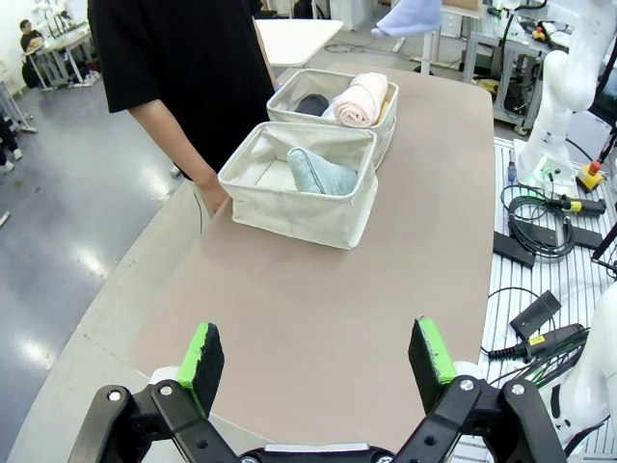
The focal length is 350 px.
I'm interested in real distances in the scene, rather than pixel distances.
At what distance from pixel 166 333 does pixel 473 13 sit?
105.35 inches

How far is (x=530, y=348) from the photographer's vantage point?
619 millimetres

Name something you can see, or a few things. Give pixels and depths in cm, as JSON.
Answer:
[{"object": "dark grey towel", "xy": [310, 102], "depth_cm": 88.9}]

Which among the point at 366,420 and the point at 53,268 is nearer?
the point at 366,420

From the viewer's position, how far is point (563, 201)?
33.19 inches

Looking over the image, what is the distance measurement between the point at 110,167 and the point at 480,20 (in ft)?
10.578

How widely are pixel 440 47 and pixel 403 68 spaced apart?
723mm

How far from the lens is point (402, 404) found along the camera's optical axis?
496 mm

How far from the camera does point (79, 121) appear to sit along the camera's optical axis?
3149 millimetres

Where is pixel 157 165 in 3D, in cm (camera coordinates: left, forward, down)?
(112.7, 243.1, -53.0)

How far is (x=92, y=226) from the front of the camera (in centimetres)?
211.9

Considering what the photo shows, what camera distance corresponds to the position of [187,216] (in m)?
2.024

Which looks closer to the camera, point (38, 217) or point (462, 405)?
point (462, 405)

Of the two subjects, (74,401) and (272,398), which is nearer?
(272,398)

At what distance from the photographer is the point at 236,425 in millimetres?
497

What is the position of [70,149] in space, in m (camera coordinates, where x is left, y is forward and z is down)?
(2.323, 2.806, -0.853)

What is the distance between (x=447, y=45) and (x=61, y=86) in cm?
545.6

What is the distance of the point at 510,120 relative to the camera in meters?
2.275
